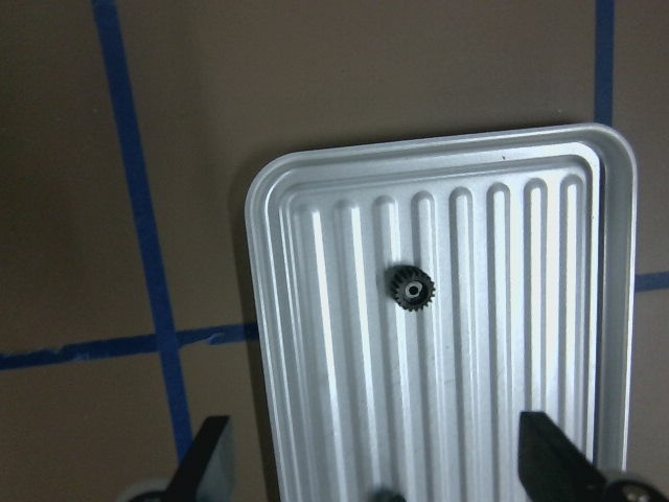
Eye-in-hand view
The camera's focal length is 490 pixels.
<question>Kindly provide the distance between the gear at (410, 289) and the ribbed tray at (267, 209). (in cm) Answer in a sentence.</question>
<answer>The ribbed tray at (267, 209) lies at a distance from the gear at (410, 289) of about 8.4 cm.</answer>
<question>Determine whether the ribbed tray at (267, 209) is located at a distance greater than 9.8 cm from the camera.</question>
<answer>Yes.</answer>
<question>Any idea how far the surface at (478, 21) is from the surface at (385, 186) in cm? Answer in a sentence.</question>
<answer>The vector from the surface at (478, 21) to the surface at (385, 186) has a length of 9.1 cm.</answer>
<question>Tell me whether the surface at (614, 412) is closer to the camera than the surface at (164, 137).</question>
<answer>No.</answer>
